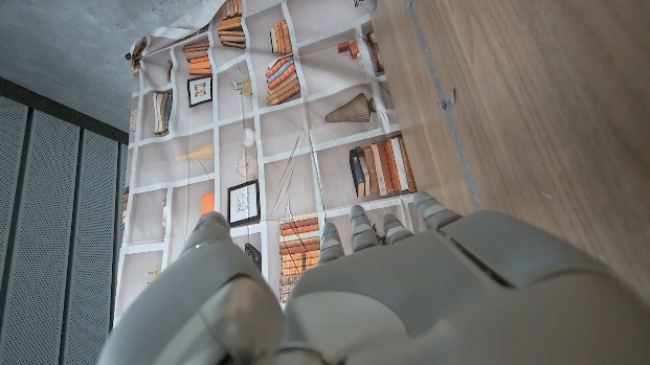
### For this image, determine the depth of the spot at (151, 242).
26.3 inches or so.

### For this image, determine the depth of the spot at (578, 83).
5.0 inches or so.

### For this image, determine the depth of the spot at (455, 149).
11.5 inches or so.

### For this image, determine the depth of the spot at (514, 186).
7.7 inches or so.

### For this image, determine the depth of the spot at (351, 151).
24.1 inches or so.

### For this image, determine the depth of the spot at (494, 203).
9.1 inches or so.

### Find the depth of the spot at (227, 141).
Approximately 28.0 inches.

